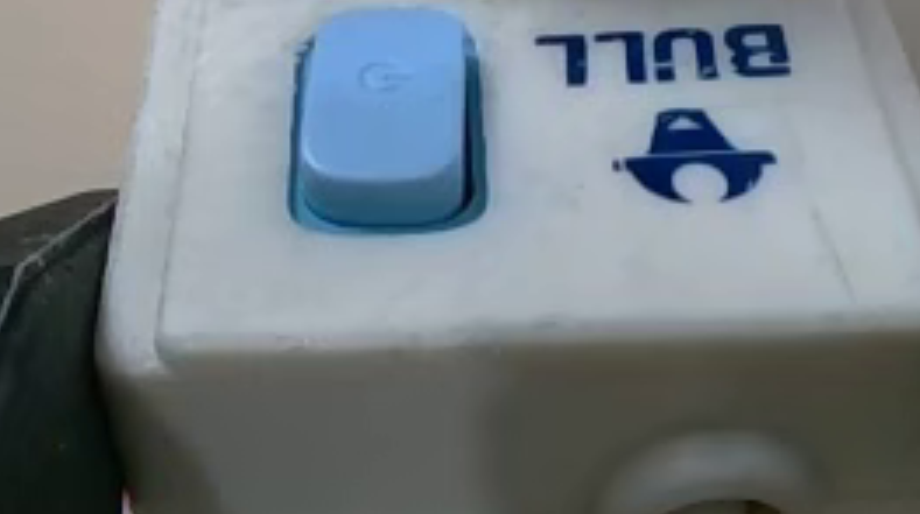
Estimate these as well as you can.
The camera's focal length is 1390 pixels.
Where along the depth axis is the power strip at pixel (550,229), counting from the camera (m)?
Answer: 0.083 m.
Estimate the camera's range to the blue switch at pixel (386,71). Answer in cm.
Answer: 8.8 cm.
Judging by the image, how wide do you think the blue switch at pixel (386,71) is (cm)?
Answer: 1.0 cm.
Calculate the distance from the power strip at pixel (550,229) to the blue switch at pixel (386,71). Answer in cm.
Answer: 1.5 cm.
